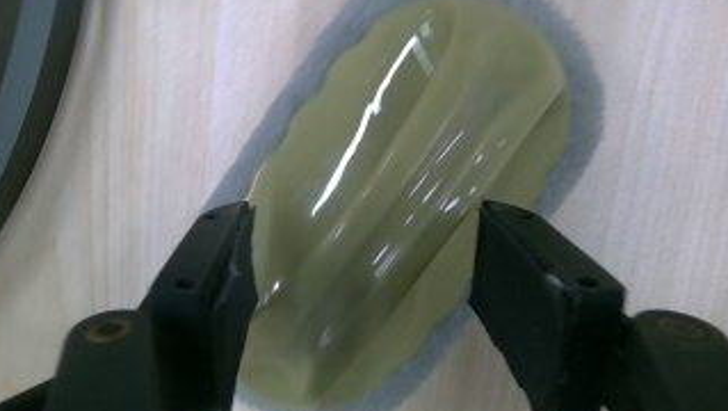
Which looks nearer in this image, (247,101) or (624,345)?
(624,345)

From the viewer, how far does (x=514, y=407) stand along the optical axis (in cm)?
17.1

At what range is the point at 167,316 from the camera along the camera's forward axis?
0.068 meters

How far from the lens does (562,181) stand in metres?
0.161

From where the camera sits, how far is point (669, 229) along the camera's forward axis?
165mm

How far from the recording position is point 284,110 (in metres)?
0.153

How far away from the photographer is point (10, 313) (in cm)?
15.4

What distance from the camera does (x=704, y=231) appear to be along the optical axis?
0.166m

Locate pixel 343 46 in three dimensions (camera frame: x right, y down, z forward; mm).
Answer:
(-7, -48, 151)

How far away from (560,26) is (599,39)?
0.041 ft

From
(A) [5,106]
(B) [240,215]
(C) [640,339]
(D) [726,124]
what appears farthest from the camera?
(D) [726,124]

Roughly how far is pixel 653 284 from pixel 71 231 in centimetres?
18.9

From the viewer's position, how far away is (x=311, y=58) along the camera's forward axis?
0.496 feet

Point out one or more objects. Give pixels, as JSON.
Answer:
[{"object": "scrubber", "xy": [405, 220]}]

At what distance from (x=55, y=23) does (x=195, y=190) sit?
63 millimetres

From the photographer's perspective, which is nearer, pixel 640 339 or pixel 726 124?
pixel 640 339

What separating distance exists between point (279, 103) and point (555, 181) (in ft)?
0.294

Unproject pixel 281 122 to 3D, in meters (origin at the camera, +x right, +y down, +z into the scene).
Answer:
(-0.026, -0.026, 0.153)
